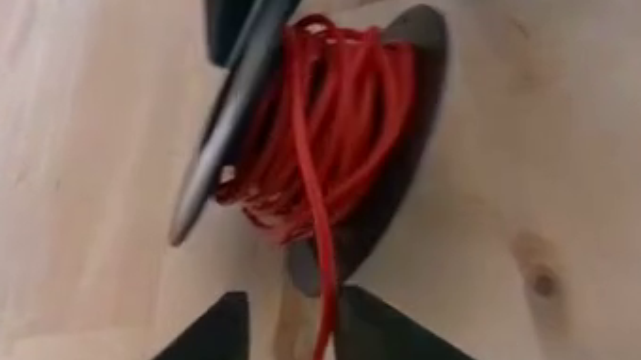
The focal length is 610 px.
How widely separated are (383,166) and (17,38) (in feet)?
0.687

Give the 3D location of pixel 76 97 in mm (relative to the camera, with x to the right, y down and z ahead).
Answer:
(-92, -31, 222)

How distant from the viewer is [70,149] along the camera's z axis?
0.205m

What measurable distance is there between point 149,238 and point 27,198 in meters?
0.055

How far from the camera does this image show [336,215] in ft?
0.395

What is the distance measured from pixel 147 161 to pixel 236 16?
65 mm

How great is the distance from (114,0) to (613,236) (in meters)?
0.211

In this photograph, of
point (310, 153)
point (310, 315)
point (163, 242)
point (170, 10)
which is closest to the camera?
point (310, 153)

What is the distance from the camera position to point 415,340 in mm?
83

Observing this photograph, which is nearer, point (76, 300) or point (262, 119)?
point (262, 119)

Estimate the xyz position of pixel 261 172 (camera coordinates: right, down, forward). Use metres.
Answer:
(-0.012, -0.001, 0.120)

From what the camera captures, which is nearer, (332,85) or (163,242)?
(332,85)

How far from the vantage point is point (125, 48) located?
0.766 feet

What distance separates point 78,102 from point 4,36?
78 mm

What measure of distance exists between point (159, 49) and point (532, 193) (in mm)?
143

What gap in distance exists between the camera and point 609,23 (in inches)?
7.19

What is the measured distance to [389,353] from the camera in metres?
0.079

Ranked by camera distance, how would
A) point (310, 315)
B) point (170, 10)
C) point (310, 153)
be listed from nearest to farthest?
point (310, 153)
point (310, 315)
point (170, 10)

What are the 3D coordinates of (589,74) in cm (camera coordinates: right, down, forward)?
(7.0, -2.8, 17.3)

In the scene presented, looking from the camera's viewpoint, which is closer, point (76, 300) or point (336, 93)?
point (336, 93)

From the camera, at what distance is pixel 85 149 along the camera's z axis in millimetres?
203

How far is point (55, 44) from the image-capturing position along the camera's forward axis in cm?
24.8

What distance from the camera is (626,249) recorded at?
14.1 cm
